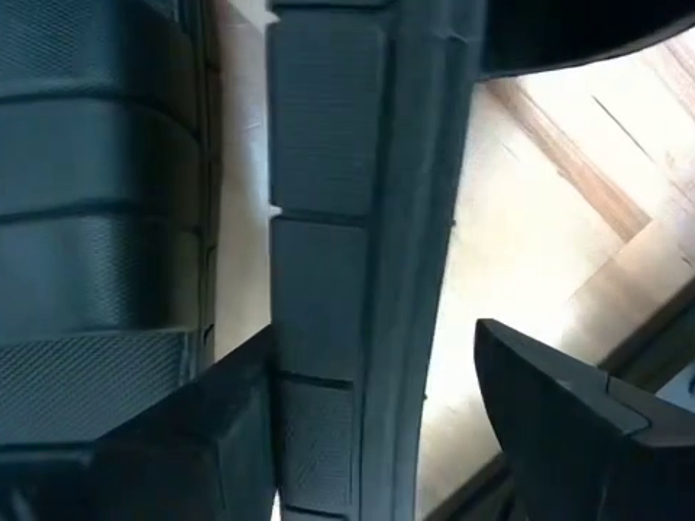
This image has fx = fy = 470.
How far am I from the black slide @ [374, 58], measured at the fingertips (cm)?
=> 6.5
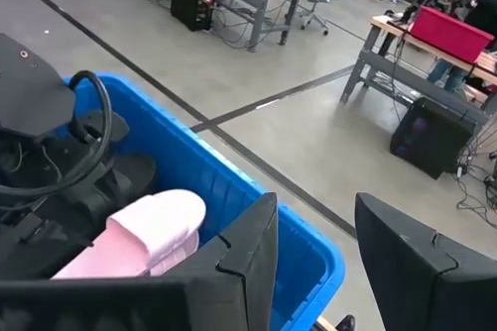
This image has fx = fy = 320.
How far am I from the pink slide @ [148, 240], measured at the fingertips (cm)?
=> 43.3
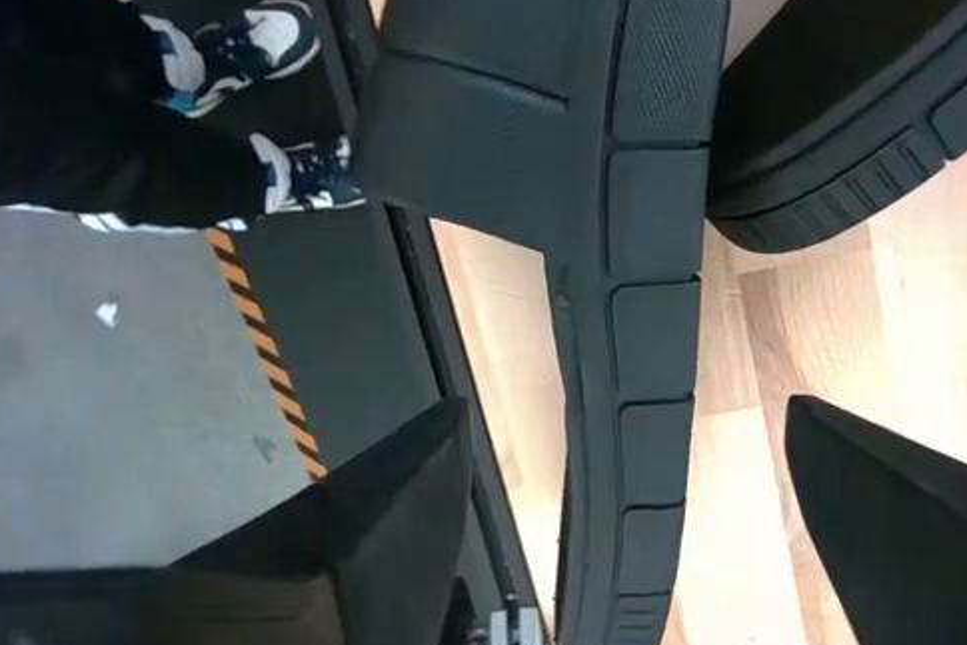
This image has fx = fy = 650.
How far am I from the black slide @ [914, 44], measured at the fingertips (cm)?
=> 8.4
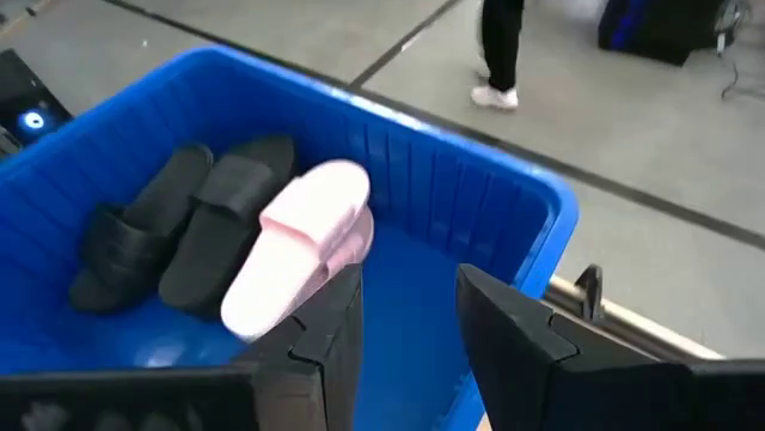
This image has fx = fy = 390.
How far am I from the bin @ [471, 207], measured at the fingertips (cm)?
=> 36.4
